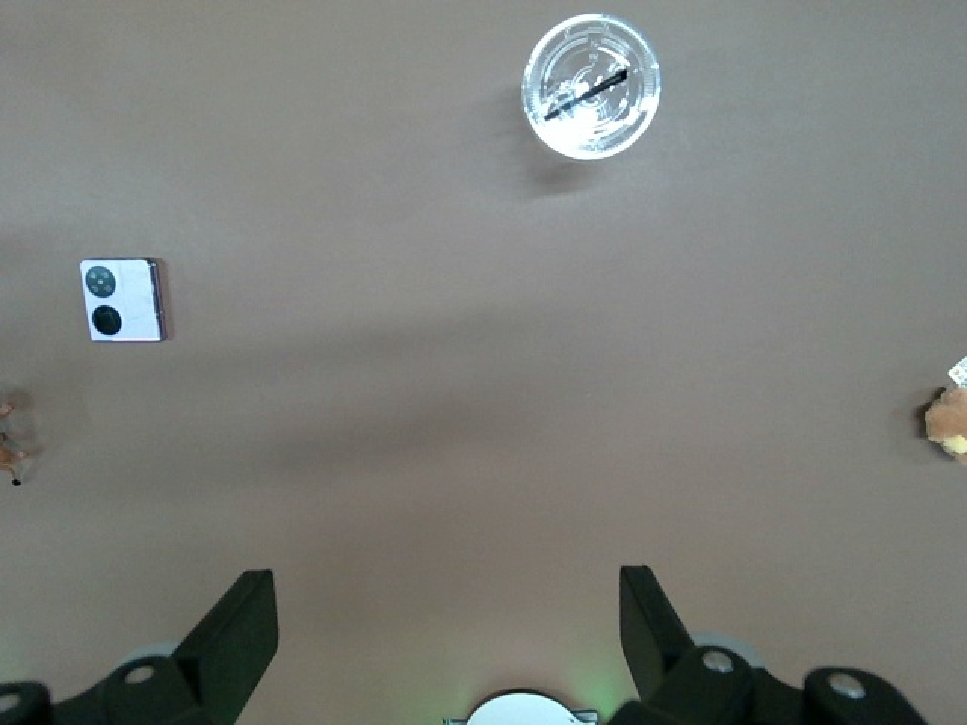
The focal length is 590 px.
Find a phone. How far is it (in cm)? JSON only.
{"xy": [121, 299], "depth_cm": 60.2}
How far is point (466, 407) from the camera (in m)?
0.627
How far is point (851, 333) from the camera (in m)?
0.586
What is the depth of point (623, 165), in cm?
56.2
